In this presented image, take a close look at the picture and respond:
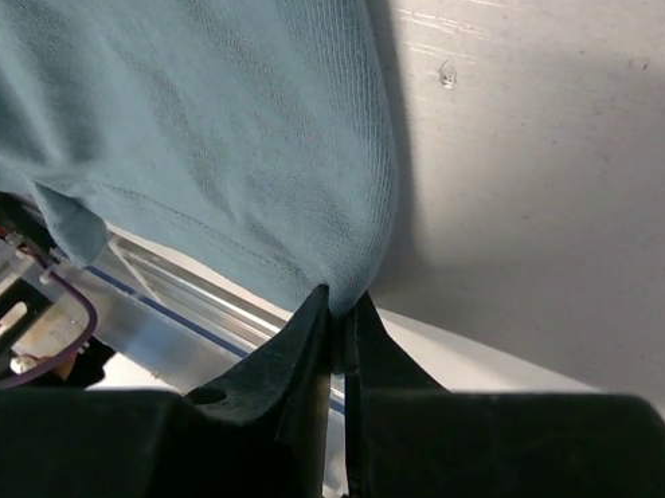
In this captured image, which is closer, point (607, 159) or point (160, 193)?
point (607, 159)

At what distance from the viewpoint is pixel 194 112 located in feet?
0.387

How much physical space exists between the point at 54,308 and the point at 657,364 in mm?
939

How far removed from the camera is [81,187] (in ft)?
0.634

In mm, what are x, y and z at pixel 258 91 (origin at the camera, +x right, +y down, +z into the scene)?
(-14, -30, 99)

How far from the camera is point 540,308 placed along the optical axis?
107mm

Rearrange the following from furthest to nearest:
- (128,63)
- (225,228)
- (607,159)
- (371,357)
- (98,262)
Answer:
(98,262)
(225,228)
(128,63)
(371,357)
(607,159)

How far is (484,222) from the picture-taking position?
0.096m

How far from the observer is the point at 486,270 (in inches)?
4.22

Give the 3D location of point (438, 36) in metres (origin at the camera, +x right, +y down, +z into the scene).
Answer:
(0.014, -0.029, 0.070)

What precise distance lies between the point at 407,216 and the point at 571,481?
8.1 centimetres

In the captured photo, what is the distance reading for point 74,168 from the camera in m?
0.174

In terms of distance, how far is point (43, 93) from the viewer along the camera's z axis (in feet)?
0.478

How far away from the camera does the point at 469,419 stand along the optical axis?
0.033 metres

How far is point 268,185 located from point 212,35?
3.8 cm

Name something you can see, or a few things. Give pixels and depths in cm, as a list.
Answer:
- cloth (188, 86): 11.2 cm

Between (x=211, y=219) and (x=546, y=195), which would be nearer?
(x=546, y=195)

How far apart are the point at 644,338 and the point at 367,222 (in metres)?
0.057
